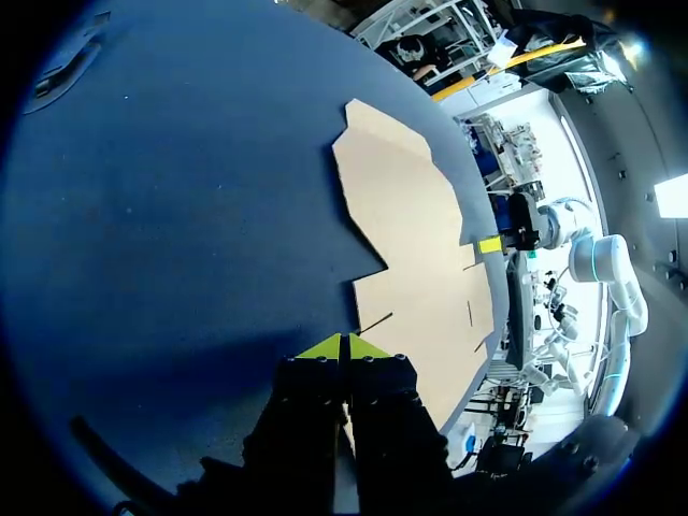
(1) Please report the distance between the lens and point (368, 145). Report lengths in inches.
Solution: Maybe 8.1 in.
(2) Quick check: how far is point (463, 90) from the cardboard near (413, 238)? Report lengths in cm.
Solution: Somewhere around 413.4 cm.
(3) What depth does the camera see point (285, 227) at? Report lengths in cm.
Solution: 13.1 cm from the camera.
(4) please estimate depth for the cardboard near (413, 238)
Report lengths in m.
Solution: Roughly 0.223 m from the viewpoint.
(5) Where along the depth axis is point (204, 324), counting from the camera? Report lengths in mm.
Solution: It's about 89 mm away.
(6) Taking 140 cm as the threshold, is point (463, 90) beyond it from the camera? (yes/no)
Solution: Yes.
